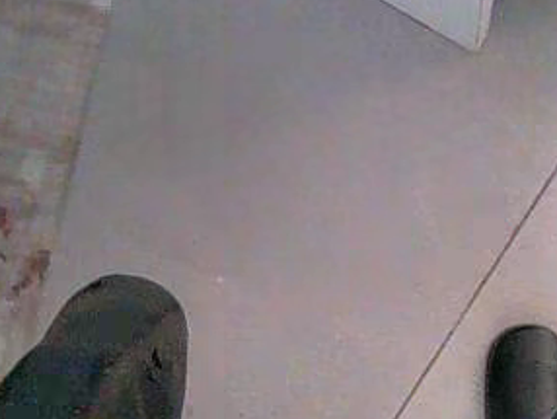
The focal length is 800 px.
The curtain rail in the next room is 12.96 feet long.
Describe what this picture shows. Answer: Two dark, rounded gripper fingertips are seen over a plain greyish surface with a thin dark line across it, with a white corner at the top and a mottled strip with reddish marks along the left.
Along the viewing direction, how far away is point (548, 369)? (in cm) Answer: Roughly 58.2 centimetres.
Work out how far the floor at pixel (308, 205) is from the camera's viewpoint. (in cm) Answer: Roughly 65.7 centimetres.
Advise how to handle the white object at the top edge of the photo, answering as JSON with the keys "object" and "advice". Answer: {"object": "white object with a pointed corner", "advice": "Move the camera to see more of it before gripping, then approach slowly and avoid knocking the corner."}
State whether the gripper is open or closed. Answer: Open, fingers wide apart
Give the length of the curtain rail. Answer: 12.96 feet
